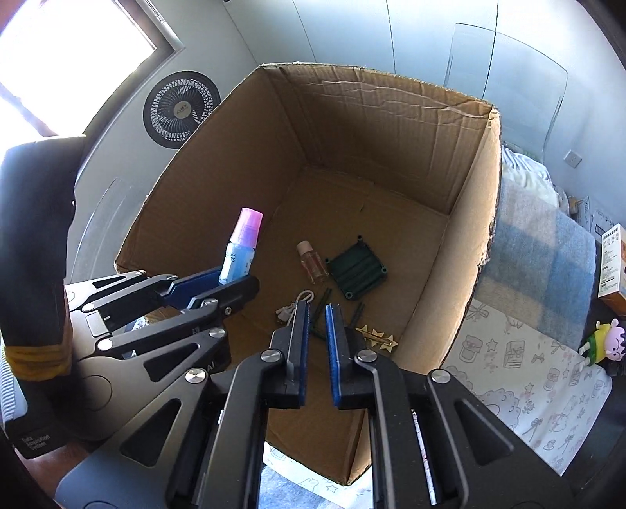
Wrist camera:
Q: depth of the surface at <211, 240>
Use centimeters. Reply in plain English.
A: About 30.1 cm from the camera.
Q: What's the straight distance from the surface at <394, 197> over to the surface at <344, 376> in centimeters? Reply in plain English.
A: Straight line: 32.4 cm.
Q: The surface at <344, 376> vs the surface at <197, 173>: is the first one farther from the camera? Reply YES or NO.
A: NO
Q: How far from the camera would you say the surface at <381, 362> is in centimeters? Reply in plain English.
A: Maybe 7.5 cm.
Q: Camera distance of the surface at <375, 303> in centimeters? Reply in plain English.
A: The depth is 30.9 cm.
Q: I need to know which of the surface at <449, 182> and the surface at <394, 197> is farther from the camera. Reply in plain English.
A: The surface at <394, 197> lies farther out.
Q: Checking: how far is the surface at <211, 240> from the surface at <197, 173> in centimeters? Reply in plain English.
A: roughly 9.6 cm
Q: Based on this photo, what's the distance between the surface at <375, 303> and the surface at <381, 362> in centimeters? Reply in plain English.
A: They're about 24.4 cm apart.
